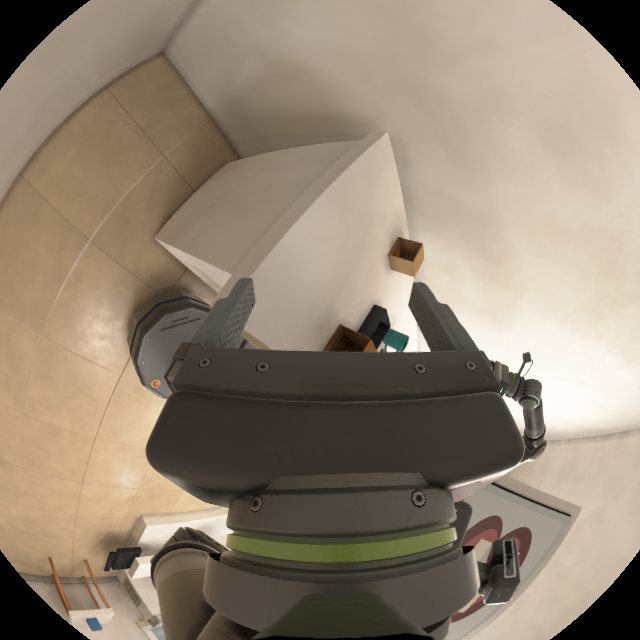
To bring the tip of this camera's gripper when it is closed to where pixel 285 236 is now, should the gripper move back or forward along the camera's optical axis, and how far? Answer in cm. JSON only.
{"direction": "forward", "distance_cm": 23.3}

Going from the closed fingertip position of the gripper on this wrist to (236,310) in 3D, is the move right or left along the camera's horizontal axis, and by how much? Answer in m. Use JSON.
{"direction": "left", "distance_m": 0.056}

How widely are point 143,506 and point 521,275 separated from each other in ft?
9.690

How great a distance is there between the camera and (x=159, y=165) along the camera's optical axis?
738 millimetres

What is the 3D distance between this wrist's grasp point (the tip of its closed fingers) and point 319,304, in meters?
0.388

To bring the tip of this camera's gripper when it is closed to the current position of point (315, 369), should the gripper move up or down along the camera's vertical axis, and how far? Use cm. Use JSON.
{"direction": "down", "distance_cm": 3.5}

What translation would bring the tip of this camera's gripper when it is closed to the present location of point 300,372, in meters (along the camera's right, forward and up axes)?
(-0.015, -0.092, -0.036)

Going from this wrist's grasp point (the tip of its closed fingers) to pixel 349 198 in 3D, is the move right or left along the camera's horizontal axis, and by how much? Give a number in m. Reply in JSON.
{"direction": "right", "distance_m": 0.057}

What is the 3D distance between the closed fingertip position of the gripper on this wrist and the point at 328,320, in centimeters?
44.5

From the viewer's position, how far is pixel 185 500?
1.582 meters

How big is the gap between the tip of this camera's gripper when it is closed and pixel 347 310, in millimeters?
506

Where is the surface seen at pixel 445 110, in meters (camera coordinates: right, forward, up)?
(0.320, 0.376, 0.535)

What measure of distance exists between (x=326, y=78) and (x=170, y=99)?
77.2 centimetres

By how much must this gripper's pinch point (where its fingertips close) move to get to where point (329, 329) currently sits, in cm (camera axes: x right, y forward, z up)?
(1.6, 46.5, -4.5)

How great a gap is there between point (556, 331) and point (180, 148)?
192.5cm

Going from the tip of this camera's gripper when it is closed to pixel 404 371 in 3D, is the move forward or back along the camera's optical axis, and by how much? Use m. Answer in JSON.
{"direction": "back", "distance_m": 0.092}

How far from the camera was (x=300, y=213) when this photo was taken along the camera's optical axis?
1.335 feet

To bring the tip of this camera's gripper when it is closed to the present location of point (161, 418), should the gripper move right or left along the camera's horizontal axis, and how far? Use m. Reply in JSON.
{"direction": "left", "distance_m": 0.054}

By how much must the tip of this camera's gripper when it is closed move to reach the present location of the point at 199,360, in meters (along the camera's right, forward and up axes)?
(-0.050, -0.089, -0.034)

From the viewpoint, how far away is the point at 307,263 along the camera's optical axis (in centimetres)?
46.6
